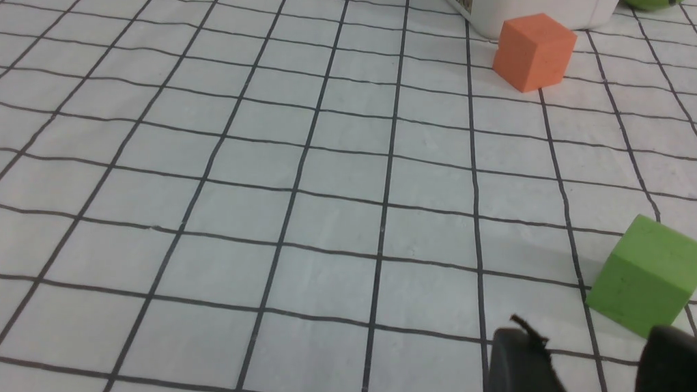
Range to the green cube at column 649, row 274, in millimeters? About 251 mm from the camera.
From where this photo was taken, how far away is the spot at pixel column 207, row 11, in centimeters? Approximately 46 cm.
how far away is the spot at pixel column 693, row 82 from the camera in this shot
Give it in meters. About 0.44 m.
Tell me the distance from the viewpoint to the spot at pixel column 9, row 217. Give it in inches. 11 in, roughly.
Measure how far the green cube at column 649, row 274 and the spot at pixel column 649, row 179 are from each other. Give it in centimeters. ~12 cm
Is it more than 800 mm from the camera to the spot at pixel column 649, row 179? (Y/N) N
